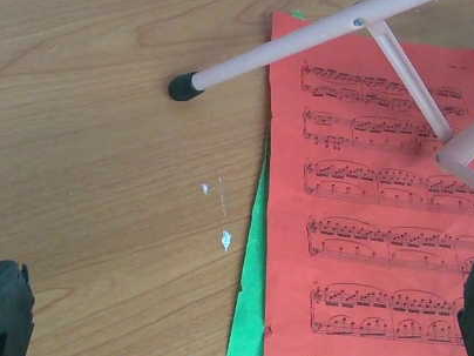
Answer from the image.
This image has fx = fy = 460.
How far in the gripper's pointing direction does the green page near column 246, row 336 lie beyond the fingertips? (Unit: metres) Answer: Approx. 0.123 metres.
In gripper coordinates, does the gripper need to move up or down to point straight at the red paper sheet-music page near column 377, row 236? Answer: It's down.
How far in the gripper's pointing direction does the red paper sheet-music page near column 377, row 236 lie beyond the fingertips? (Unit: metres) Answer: Approx. 0.191 metres.
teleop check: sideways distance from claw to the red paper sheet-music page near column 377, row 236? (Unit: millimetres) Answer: Approximately 95 millimetres to the right.
